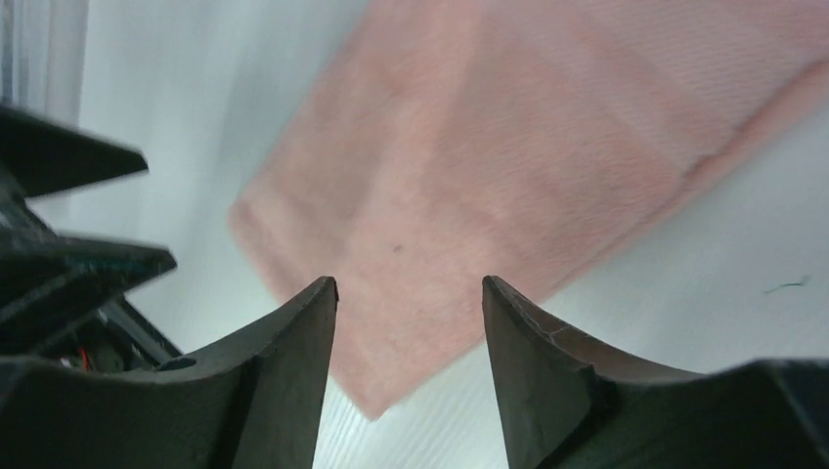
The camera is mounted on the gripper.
Right now, the pink towel seen at <513, 126> is 11.4 centimetres from the gripper tips.
